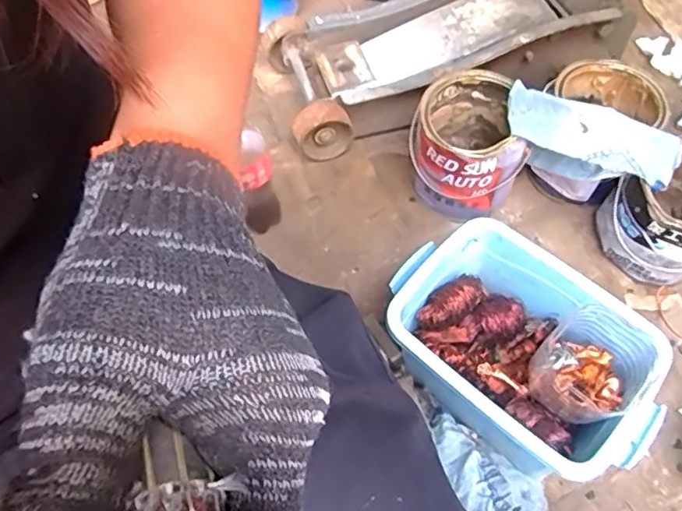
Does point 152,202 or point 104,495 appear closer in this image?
point 104,495

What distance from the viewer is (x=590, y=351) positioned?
617 mm

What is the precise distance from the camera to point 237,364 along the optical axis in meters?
0.149

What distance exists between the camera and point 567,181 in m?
0.828

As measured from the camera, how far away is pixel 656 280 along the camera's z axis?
75.8 centimetres

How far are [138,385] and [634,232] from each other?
724 mm

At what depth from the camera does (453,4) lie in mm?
970

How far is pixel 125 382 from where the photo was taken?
14.2 centimetres

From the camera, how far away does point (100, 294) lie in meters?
0.147

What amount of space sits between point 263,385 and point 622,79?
0.846 m

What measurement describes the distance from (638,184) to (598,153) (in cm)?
6.2

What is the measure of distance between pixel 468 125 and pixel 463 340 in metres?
0.394

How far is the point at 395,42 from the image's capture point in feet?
3.154

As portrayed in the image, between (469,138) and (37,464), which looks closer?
(37,464)

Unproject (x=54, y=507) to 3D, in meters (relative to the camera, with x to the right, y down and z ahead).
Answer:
(-0.059, 0.052, 0.122)

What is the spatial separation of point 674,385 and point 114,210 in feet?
2.497

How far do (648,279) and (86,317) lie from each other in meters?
0.786

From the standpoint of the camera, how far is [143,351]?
144 millimetres

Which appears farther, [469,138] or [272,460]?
[469,138]

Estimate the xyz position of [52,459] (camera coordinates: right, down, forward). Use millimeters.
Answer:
(-64, 45, 130)

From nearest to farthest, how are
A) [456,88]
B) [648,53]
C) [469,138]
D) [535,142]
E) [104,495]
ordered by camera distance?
[104,495], [535,142], [456,88], [469,138], [648,53]

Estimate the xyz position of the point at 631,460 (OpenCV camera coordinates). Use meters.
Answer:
(0.289, 0.204, 0.555)

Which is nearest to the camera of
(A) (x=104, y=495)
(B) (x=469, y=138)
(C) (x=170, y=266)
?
(A) (x=104, y=495)
